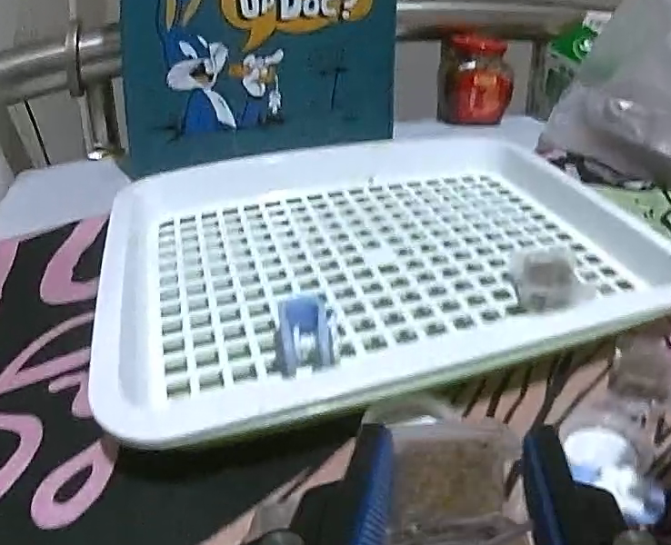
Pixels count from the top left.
- Of the point at 537,49 and the point at 243,27, is the latter farther from the camera?
- nope
- Find the depth of the patterned table at 10,408. In cm, please. Reply in plain English.
- Somewhere near 24.9 cm.
- Distance of the point at 75,70 from the lens, in cm? Reply in plain English.
- I'd say 50.1 cm.
- distance from camera to the red-lidded jar, in cm? Reply in plain English.
- That's 58.5 cm.
- Find a white perforated tray and give the pixel.
- 130,300
